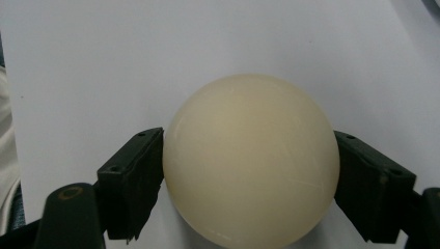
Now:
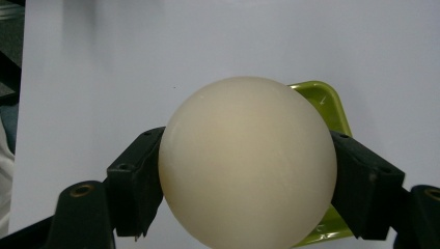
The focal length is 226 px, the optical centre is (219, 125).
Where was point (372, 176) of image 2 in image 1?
on the gripper
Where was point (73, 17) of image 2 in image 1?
out of view
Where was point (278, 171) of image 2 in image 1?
moved
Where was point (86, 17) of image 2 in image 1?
out of view
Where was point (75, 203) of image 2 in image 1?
on the gripper
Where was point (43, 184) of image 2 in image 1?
[54, 29]
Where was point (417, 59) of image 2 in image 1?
out of view
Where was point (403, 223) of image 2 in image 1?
on the gripper
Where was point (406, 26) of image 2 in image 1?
out of view
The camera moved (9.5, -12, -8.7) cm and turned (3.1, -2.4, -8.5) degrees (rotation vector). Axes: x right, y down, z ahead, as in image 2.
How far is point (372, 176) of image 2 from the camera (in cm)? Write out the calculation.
Same point in image 1: it moves with the camera, so can't triangulate
Estimated depth ≈ 6.6 cm
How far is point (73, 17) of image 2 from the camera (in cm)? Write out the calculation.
Same point in image 1: out of view, so can't triangulate
Estimated depth ≈ 27.3 cm
